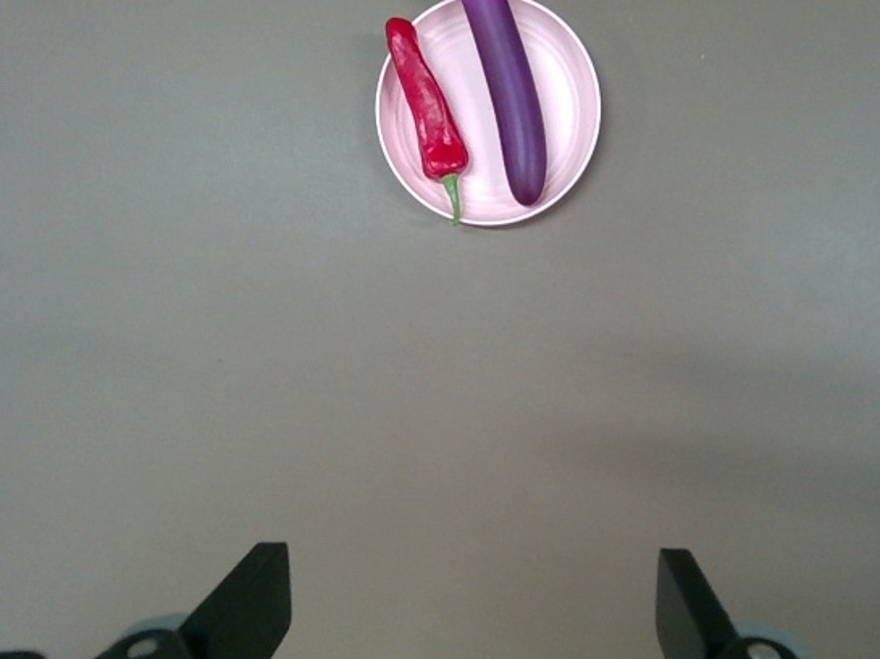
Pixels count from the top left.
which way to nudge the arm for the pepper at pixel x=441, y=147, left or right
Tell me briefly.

My answer: left.

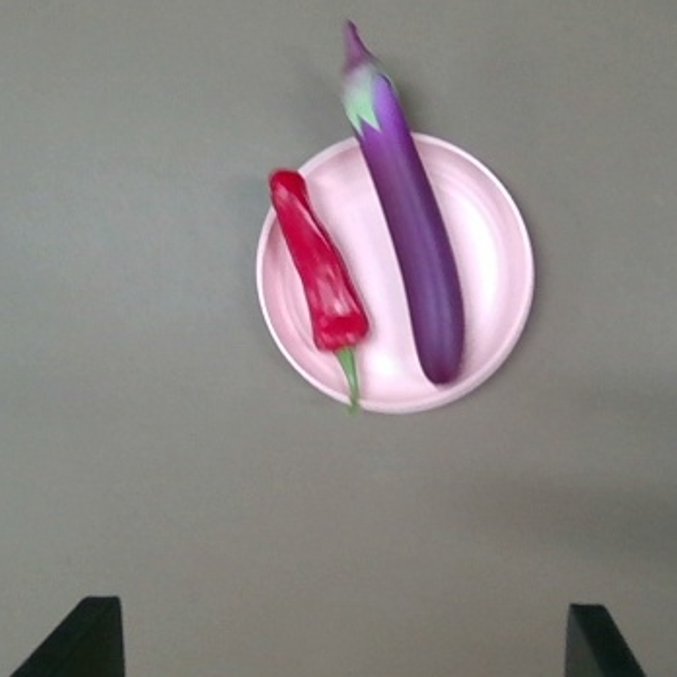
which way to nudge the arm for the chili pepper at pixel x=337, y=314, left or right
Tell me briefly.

My answer: left.

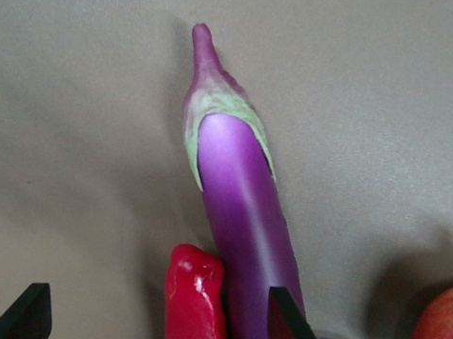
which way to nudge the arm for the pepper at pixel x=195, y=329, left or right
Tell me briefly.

My answer: right.

